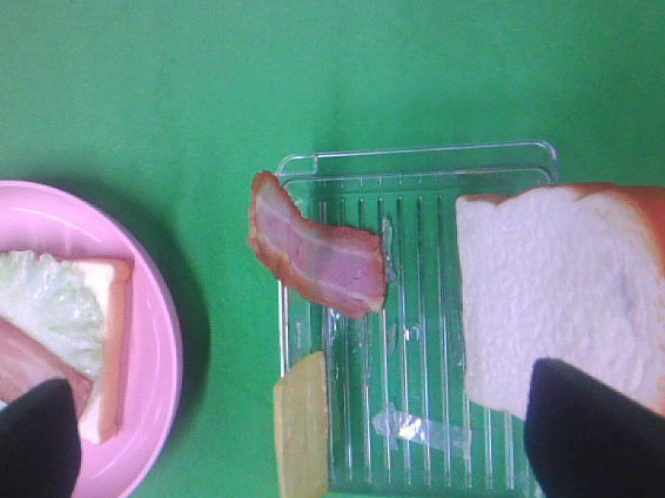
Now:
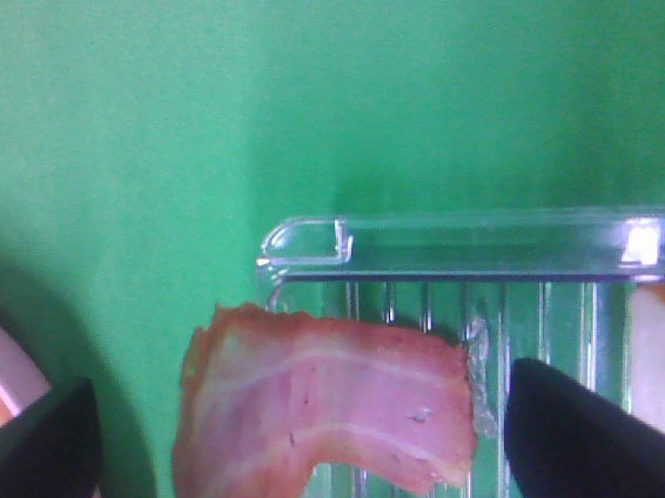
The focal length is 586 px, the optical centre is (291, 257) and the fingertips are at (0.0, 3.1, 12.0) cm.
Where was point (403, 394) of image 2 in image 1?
[348, 264]
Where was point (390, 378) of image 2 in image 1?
[342, 255]
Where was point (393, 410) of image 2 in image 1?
[343, 273]
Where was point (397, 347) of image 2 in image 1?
[345, 237]
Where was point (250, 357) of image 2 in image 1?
[275, 201]
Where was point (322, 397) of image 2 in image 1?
[306, 260]
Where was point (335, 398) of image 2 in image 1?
[313, 264]
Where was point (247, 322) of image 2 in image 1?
[273, 181]
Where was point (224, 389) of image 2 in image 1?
[264, 205]
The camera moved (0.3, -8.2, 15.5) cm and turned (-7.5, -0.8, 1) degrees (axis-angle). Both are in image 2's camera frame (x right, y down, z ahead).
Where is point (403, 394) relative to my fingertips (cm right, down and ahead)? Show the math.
Same point in image 1: (348, 264)
Lens distortion: small
Corrected for the turn = (348, 264) rotated by (7.5, 0.8, -1) degrees = (356, 186)
Disparity in y = 186 - 394 = -208 px
Pixels from centre = 186 - 257 = -71 px
Depth = (focal length * move down - pixels from centre * move ahead) / disparity = (586 * (-8.2) - (-71) * 15.5) / (-208) = (-4805.2 - (-1100.5)) / (-208) = -3704.7 / (-208) = 17.8 cm
Right of the camera = (x - centre x) * depth / focal length = (403 - 291) * 17.8 / 586 = 3.4 cm
Down from the camera = (y - centre y) * depth / focal length = (394 - 257) * 17.8 / 586 = 4.2 cm
Offset = (right, down, depth) - fingertips = (3.4, 4.2, 17.8) - (0.0, 3.1, 12.0) = (3.4, 1.1, 5.8) cm
Between the fingers? no
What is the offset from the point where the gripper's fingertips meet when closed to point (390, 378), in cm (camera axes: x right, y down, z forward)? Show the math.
Same point in image 1: (342, 255)
Lens distortion: small
Corrected for the turn = (342, 255) rotated by (7.5, 0.8, -1) degrees = (350, 177)
Disparity in y = 177 - 378 = -201 px
Pixels from centre = 177 - 257 = -80 px
Depth = (focal length * move down - pixels from centre * move ahead) / disparity = (586 * (-8.2) - (-80) * 15.5) / (-201) = (-4805.2 - (-1240)) / (-201) = -3565.2 / (-201) = 17.7 cm
Right of the camera = (x - centre x) * depth / focal length = (390 - 291) * 17.7 / 586 = 3.0 cm
Down from the camera = (y - centre y) * depth / focal length = (378 - 257) * 17.7 / 586 = 3.7 cm
Offset = (right, down, depth) - fingertips = (3.0, 3.7, 17.7) - (0.0, 3.1, 12.0) = (3.0, 0.6, 5.7) cm
Between the fingers? no
